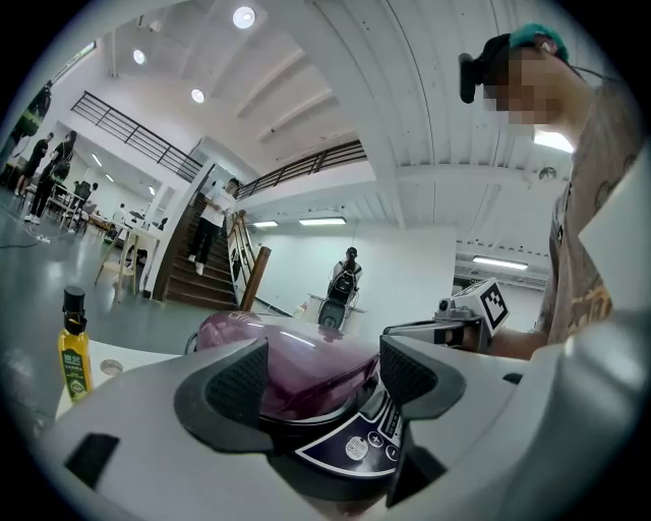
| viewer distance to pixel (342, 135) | 4.6 m. |
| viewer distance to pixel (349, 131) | 4.4 m. |
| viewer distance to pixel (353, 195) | 2.6 m. |
